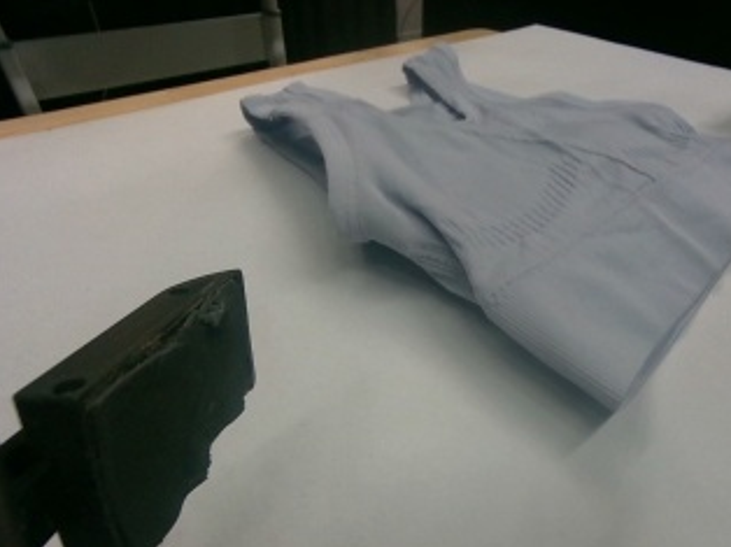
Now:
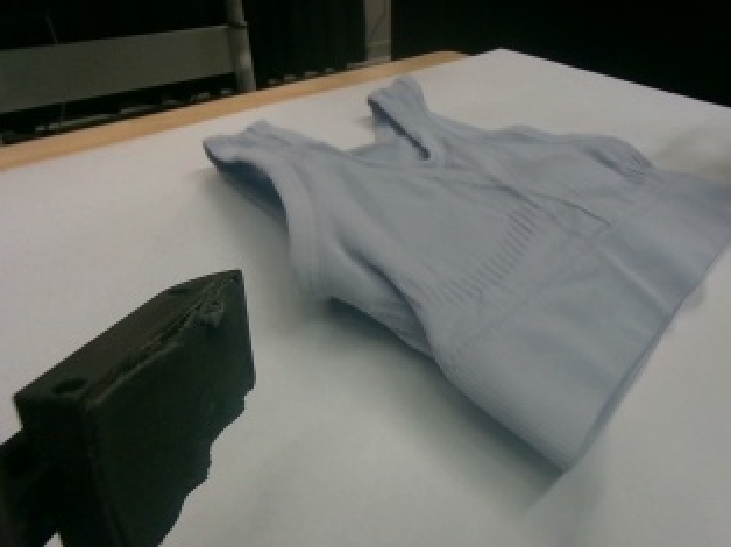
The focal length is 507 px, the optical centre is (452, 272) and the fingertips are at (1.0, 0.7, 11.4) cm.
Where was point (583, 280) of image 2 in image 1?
[627, 232]
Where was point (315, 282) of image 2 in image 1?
[353, 224]
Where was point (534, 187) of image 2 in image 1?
[575, 142]
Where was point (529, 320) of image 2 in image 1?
[573, 265]
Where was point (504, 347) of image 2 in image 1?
[547, 289]
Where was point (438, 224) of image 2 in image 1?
[477, 175]
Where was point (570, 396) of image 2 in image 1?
[616, 340]
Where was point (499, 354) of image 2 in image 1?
[542, 295]
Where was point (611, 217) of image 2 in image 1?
[656, 173]
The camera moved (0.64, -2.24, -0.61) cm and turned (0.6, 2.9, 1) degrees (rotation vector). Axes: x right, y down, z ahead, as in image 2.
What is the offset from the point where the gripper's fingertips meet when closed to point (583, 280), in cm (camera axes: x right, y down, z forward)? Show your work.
In image 1: (627, 232)
Lens distortion: small
Without the rotation = (627, 232) rotated by (-0.6, -2.9, -1) degrees = (598, 235)
Disparity in y = 235 - 280 = -45 px
Pixels from centre = 235 - 272 = -37 px
Depth = (focal length * move down - pixels from centre * move ahead) / disparity = (507 * (-2.24) - (-37) * (-0.61)) / (-45) = (-1135.68 - 22.57) / (-45) = -1158.25 / (-45) = 25.7 cm
Right of the camera = (x - centre x) * depth / focal length = (583 - 452) * 25.7 / 507 = 6.6 cm
Down from the camera = (y - centre y) * depth / focal length = (280 - 272) * 25.7 / 507 = 0.4 cm
From the fingertips = (right, down, depth) - fingertips = (6.6, 0.4, 25.7) - (1.0, 0.7, 11.4) = (5.6, -0.3, 14.3) cm
Would the fingertips close on that exact spot? no
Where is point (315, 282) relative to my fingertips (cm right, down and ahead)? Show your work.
In image 1: (353, 224)
Lens distortion: small
Without the rotation = (353, 224) rotated by (-0.6, -2.9, -1) degrees = (325, 231)
Disparity in y = 231 - 282 = -51 px
Pixels from centre = 231 - 272 = -41 px
Depth = (focal length * move down - pixels from centre * move ahead) / disparity = (507 * (-2.24) - (-41) * (-0.61)) / (-51) = (-1135.68 - 25.01) / (-51) = -1160.69 / (-51) = 22.8 cm
Right of the camera = (x - centre x) * depth / focal length = (315 - 452) * 22.8 / 507 = -6.2 cm
Down from the camera = (y - centre y) * depth / focal length = (282 - 272) * 22.8 / 507 = 0.4 cm
From the fingertips = (right, down, depth) - fingertips = (-6.2, 0.4, 22.8) - (1.0, 0.7, 11.4) = (-7.2, -0.3, 11.4) cm
Would the fingertips close on that exact spot? no
